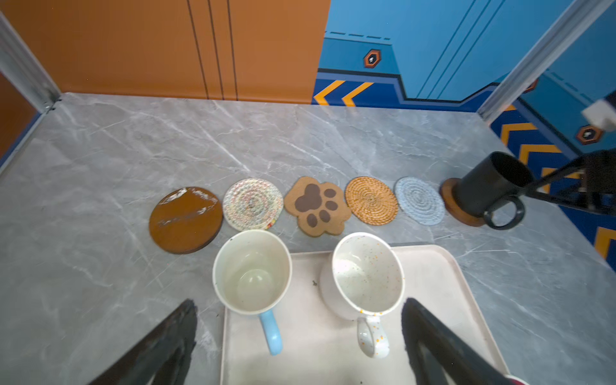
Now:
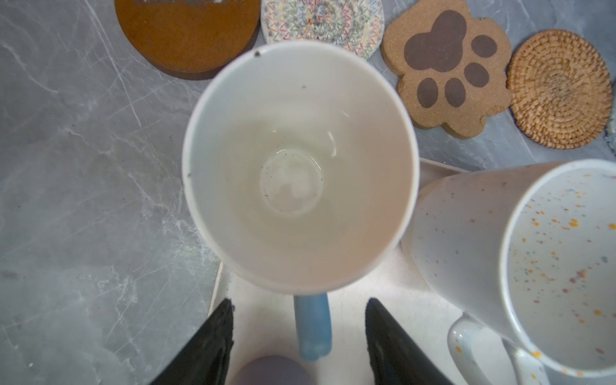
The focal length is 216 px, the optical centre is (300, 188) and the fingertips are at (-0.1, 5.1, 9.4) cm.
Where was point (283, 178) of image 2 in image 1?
[250, 279]
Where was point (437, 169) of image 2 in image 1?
[324, 254]
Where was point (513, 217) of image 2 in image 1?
[332, 263]
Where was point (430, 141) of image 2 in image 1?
[323, 241]
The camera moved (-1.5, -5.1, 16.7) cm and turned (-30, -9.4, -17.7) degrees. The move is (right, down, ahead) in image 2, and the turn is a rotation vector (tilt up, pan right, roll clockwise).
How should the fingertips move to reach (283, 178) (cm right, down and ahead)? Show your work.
In image 1: (250, 279)
Lens distortion: small, but non-square pixels can throw off triangulation
Depth by eye ≈ 16.3 cm
Right of the camera = (x − centre x) × depth ÷ focal length = (283 − 300) × 16.3 ÷ 216 = -1.3 cm
Down from the camera = (y − centre y) × depth ÷ focal length = (178 − 188) × 16.3 ÷ 216 = -0.8 cm
From the fingertips = (right, down, depth) − fingertips = (-1.3, -0.8, 16.3) − (-0.1, 5.1, 9.4) = (-1.2, -5.9, 6.9) cm
Would closing now pinch that exact spot? no
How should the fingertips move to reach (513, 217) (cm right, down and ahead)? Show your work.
In image 1: (332, 263)
Lens distortion: small
Corrected for the turn = (332, 263) rotated by (30, 9.4, 17.7) degrees = (360, 160)
Parallax in x = 360 − 513 = -153 px
Pixels from centre = 360 − 300 = 60 px
Depth = (focal length × move right − pixels from centre × move ahead) ÷ parallax = (216 × (-1.5) − 60 × 16.7) ÷ (-153) = (-324 − 1002) ÷ (-153) = -1326 ÷ (-153) = 8.7 cm
Right of the camera = (x − centre x) × depth ÷ focal length = (513 − 300) × 8.7 ÷ 216 = 8.6 cm
Down from the camera = (y − centre y) × depth ÷ focal length = (217 − 188) × 8.7 ÷ 216 = 1.2 cm
From the fingertips = (right, down, depth) − fingertips = (8.6, 1.2, 8.7) − (-0.1, 5.1, 9.4) = (8.7, -3.9, -0.7) cm
Would closing now pinch that exact spot? no
